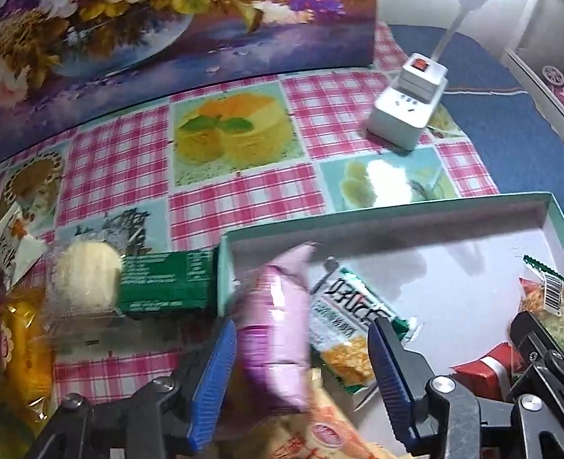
[request] Please give distance of the spot at pixel x=421, y=79 from the spot at pixel x=462, y=332.
(a) 17.6 inches
(b) 4.2 inches
(c) 8.6 inches
(d) 35.9 inches
[reply] (c)
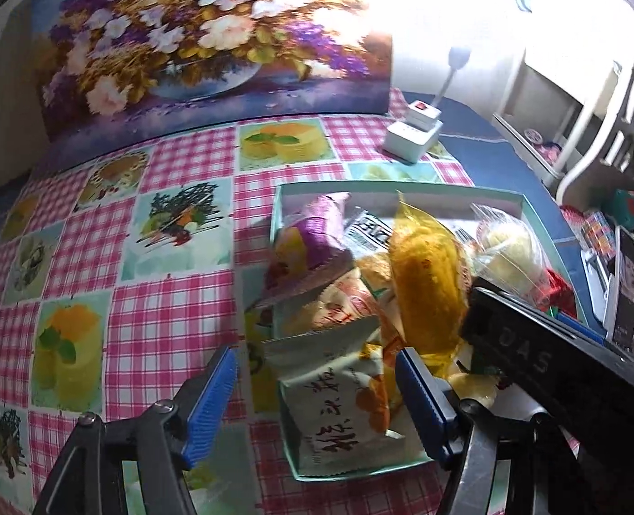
[request] Please give distance of the spot at pixel x=458, y=352 from the spot at pixel x=403, y=220.
(a) 7.4 inches
(b) 14.9 inches
(c) 3.6 inches
[reply] (c)
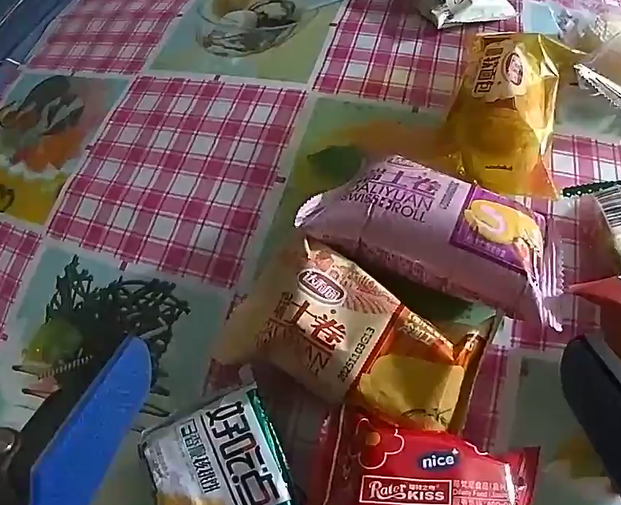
[request] Please give distance of the spot at pixel x=97, y=46 from the spot at pixel x=136, y=210.
(a) 3.1 inches
(b) 6.5 inches
[reply] (b)
